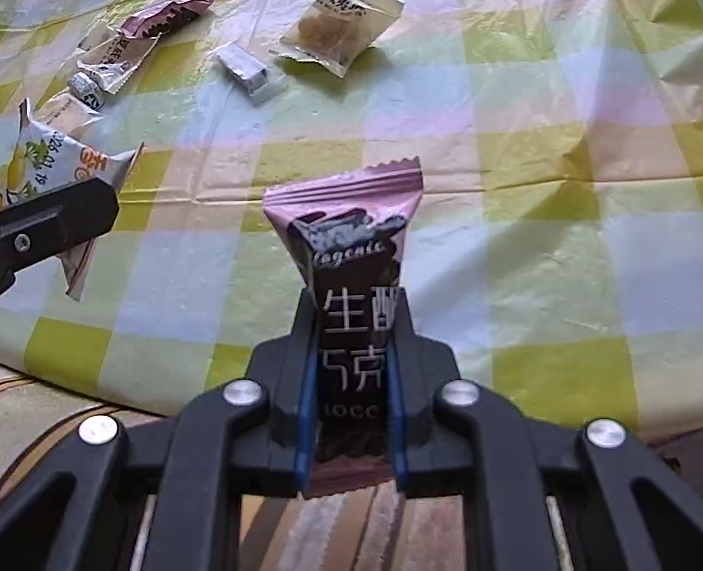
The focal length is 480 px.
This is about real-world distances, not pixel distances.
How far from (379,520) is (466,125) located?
185 mm

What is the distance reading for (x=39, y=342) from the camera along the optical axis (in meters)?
0.211

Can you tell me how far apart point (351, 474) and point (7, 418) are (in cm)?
16.2

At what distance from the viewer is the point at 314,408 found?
0.090 m

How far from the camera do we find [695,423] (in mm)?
149

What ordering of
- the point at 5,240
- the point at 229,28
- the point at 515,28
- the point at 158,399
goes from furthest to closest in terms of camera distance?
the point at 229,28, the point at 515,28, the point at 158,399, the point at 5,240

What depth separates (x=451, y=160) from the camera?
8.57 inches

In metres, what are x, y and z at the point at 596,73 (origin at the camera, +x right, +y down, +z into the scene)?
(0.139, -0.112, 0.221)

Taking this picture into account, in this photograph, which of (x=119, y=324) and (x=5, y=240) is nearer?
(x=5, y=240)

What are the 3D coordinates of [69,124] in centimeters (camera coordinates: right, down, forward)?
(-18.9, -9.7, 26.2)

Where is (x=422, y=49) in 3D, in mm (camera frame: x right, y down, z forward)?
(44, -140, 257)

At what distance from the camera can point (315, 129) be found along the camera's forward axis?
242 mm

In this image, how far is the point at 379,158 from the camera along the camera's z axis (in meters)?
0.226

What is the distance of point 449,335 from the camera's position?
0.182 meters

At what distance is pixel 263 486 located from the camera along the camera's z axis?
0.247 ft

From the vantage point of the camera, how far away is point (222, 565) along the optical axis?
55mm

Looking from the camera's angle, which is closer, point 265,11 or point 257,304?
point 257,304

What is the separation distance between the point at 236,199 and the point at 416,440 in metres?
0.180

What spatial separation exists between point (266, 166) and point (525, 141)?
0.132 metres

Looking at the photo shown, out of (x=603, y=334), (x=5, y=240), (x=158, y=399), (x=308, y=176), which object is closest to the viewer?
(x=5, y=240)

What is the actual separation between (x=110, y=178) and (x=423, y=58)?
19.6 centimetres

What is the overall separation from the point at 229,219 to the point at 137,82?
16.1cm
